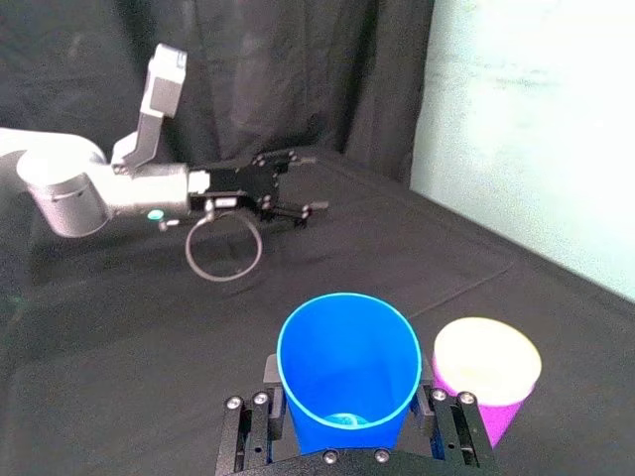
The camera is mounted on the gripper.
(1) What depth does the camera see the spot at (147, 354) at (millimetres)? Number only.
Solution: 382
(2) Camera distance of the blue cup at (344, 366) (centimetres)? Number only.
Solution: 19
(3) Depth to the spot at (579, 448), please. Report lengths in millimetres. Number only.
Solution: 293
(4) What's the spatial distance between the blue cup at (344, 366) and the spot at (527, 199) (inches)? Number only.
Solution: 29
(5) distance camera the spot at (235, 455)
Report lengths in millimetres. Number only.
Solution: 136
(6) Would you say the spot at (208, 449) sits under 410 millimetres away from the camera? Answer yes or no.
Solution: yes
